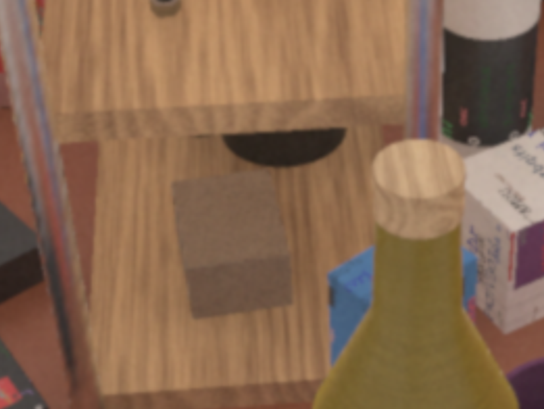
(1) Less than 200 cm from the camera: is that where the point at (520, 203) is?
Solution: yes
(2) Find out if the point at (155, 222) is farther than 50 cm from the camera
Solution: yes
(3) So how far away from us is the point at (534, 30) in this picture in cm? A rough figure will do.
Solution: 92 cm
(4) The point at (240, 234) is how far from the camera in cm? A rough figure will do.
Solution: 88 cm
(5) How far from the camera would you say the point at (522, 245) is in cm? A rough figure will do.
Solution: 85 cm
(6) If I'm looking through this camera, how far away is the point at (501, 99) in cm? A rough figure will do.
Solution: 93 cm
